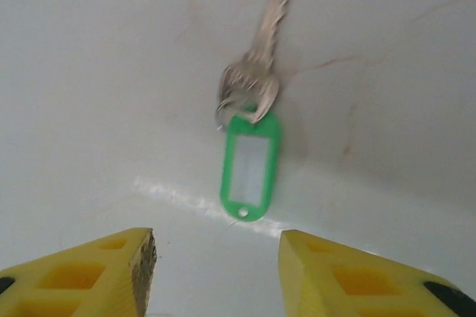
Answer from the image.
camera depth of the key ... 13.6 cm
the green plastic tag camera range ... 14.2 cm
fingertip centering move for the key ... right 1.8 cm; up 3.4 cm
L/R of the green plastic tag w.r.t. gripper ... right
